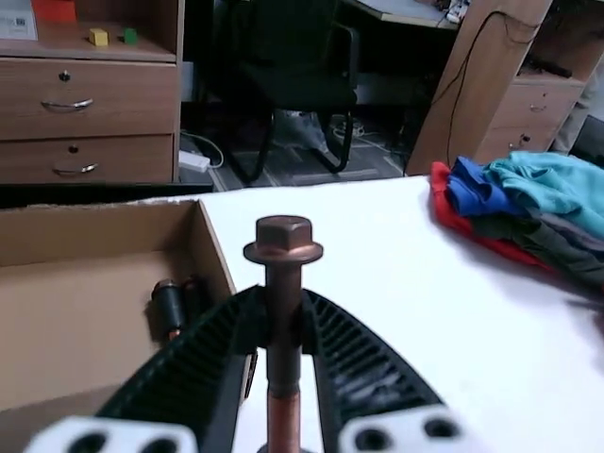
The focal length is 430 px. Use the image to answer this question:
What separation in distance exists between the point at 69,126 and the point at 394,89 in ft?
6.691

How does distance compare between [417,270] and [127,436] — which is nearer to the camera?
[127,436]

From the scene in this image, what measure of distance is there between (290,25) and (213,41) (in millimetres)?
377

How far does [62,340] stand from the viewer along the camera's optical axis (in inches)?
12.57

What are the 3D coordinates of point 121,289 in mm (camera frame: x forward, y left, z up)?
(370, 157, -55)

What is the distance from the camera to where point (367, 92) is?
8.535 feet

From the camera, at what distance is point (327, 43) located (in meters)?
2.077

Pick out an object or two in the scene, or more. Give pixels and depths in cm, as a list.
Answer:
- copper bolt [284, 284]: 12.4 cm

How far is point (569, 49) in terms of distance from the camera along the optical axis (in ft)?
5.700

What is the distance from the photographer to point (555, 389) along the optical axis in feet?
1.106

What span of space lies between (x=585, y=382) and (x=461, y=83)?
5.626ft

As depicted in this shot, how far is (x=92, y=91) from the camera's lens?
3.495ft

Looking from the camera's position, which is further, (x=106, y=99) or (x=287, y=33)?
(x=287, y=33)

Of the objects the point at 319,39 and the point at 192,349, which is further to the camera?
the point at 319,39

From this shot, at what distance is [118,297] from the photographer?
0.361 m

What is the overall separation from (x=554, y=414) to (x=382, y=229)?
232 mm

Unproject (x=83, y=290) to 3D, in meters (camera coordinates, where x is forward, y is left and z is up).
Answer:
(0.363, 0.186, -0.054)

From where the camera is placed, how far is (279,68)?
1.989 meters
